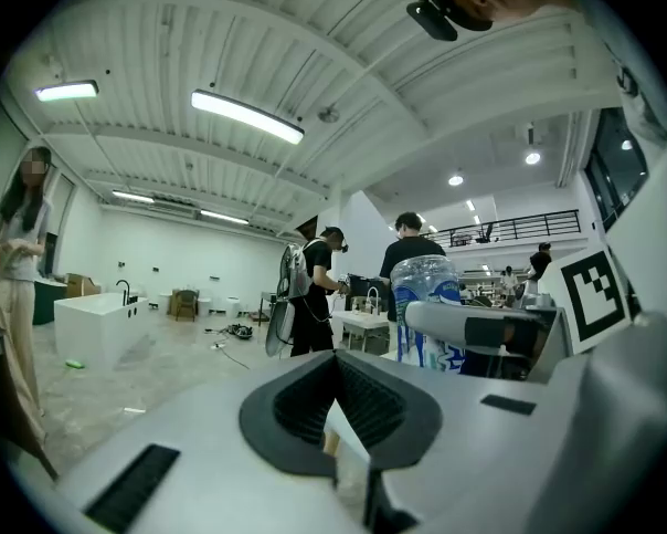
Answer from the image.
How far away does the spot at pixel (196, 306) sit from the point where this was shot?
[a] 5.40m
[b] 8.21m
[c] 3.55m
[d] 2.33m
c
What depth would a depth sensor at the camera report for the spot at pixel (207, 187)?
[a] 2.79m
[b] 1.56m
a
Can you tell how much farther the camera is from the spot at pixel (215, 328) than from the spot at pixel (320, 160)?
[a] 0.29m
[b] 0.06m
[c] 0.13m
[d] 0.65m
d
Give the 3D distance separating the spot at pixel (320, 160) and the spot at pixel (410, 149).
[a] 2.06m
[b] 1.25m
b
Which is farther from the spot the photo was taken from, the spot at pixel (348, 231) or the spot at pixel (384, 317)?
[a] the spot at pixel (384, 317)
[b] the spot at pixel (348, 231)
b
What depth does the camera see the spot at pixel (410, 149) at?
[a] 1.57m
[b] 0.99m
a
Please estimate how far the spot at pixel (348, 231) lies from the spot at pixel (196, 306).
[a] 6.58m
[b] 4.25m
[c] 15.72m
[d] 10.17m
b
